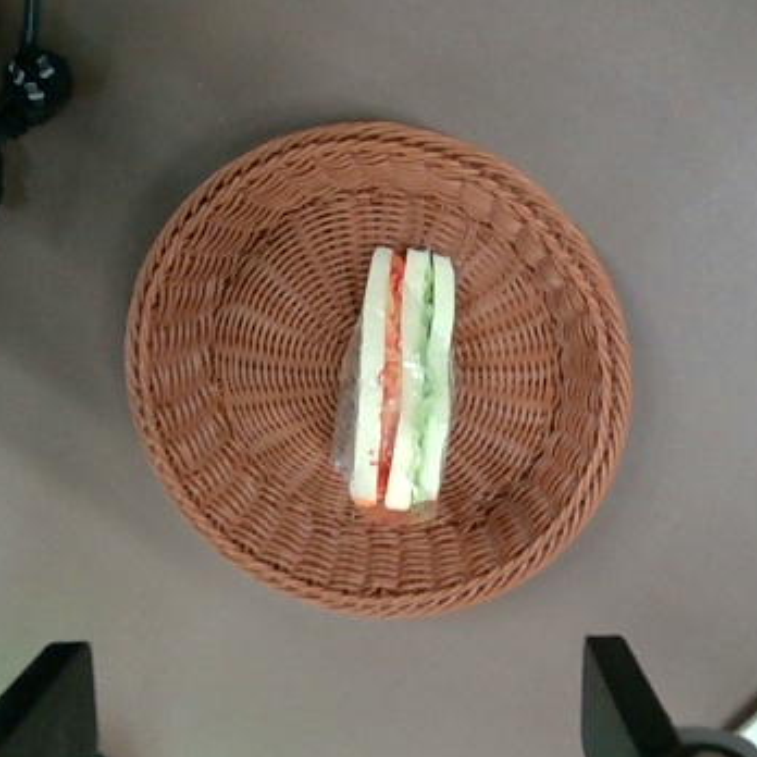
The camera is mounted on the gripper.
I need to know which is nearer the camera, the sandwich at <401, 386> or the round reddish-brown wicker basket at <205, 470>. the sandwich
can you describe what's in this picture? a wrapped sandwich sits in a round brown wicker basket on a grey surface, with a black plug at the upper left and dark gripper fingers at the bottom.
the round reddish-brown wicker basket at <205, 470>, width 0.294 meters
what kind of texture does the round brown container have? it has a woven wicker texture with strands fanning out from the middle.
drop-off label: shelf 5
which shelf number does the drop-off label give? shelf 5
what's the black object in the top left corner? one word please plug
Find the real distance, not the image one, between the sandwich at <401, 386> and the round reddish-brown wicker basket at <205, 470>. 0.165 meters
